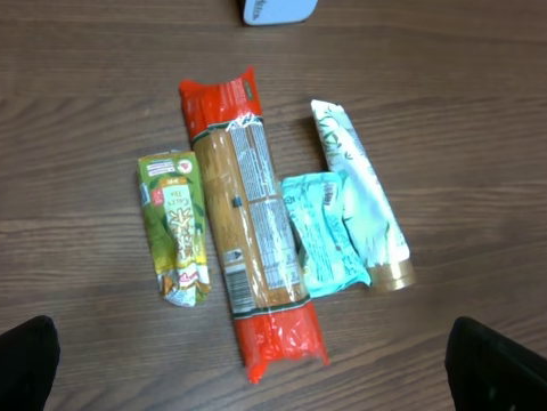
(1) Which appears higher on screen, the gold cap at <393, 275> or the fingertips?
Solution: The gold cap at <393, 275> is higher in the image.
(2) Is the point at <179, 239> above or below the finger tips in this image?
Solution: In the image, the point at <179, 239> is above the finger tips.
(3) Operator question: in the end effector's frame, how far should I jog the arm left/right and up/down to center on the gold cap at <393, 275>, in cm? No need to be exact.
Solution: The in-plane displacement from the gripper axis to the gold cap at <393, 275> amounts to 15 cm to the right and 15 cm down.
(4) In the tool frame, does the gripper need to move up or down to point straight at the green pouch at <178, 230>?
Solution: The gripper should go down.
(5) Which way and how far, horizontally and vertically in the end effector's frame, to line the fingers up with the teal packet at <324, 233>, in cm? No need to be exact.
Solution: The gripper should go 8 cm to the right and 12 cm down.
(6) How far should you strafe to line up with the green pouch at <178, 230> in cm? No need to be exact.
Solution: It's 6 cm to the left.
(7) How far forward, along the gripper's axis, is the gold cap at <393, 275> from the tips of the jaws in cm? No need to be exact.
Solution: I'd say 23 cm.
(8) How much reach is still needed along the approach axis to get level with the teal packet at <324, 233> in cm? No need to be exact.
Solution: About 26 cm along the axis.
